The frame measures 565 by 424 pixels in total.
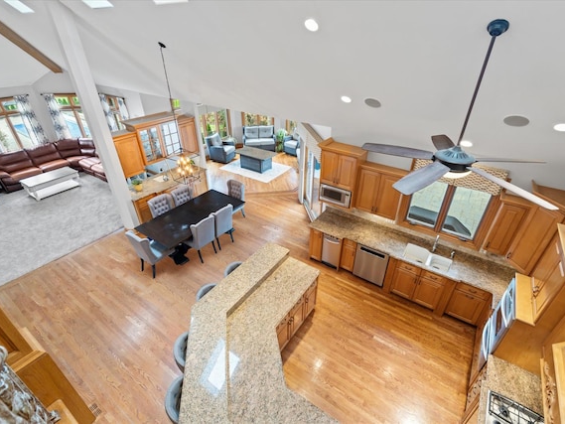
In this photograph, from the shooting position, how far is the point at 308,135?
6.72m

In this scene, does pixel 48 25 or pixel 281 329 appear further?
pixel 48 25

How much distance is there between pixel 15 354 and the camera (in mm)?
1396

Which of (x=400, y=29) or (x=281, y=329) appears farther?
(x=281, y=329)

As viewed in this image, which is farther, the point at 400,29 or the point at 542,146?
the point at 542,146

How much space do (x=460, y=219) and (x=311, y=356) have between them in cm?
324

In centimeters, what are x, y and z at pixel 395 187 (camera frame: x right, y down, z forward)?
(88, -19, 221)

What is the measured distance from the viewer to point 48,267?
5.98 meters

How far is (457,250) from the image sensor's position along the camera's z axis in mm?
4838

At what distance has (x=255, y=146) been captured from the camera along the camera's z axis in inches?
462

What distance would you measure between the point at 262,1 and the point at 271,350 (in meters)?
3.56

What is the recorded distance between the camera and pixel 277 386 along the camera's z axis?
9.66ft

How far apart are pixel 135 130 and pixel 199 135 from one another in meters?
1.97

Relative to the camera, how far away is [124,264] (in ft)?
19.9

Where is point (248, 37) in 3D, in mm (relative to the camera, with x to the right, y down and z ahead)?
(-374, -1961, 3230)

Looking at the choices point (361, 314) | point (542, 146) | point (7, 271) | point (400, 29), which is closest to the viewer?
point (400, 29)

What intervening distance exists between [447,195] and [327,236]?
85.9 inches

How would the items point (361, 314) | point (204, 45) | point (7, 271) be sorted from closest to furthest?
point (204, 45), point (361, 314), point (7, 271)

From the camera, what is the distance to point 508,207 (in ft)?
12.7

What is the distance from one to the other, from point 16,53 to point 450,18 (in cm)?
971

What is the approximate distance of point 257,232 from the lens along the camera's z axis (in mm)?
7117

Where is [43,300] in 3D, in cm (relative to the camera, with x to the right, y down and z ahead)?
(-428, 158, 526)

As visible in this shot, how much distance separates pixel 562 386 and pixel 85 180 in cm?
1166
